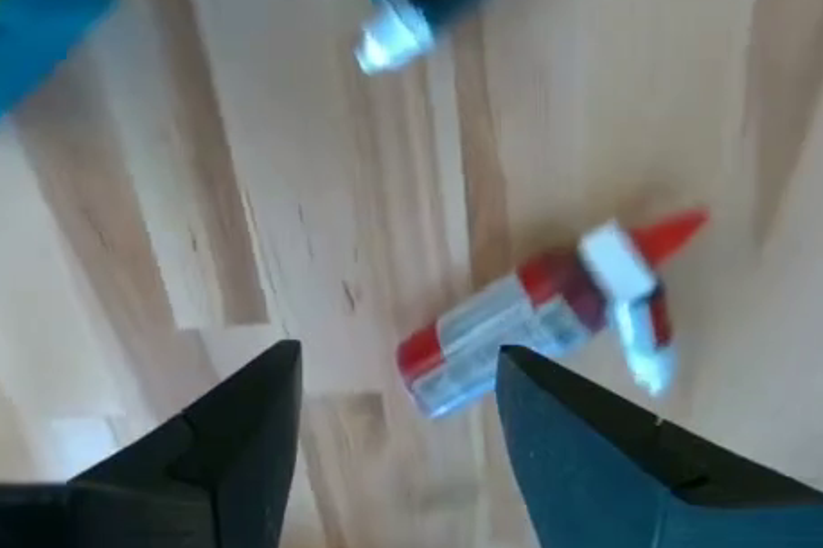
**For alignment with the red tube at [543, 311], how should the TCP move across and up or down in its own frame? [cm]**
You'd move 5.9 centimetres right and 3.3 centimetres down.

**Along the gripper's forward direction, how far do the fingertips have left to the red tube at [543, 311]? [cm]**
Around 10.4 centimetres forward.

